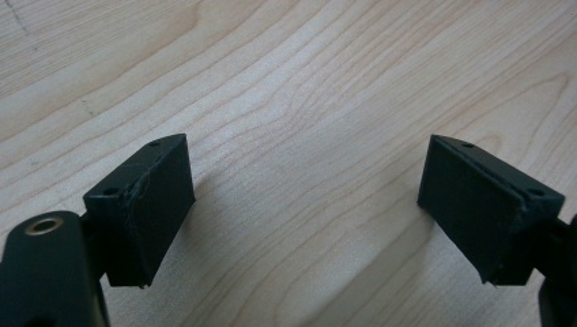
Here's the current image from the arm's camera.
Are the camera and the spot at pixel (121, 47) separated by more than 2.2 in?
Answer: Yes
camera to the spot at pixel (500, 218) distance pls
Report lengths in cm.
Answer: 6.3 cm
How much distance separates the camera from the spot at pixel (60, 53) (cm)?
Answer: 13.3 cm
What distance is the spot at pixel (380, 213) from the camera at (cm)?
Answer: 10.8 cm
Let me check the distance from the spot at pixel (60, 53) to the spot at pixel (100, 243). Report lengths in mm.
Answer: 113 mm
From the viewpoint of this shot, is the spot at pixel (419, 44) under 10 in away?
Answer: Yes
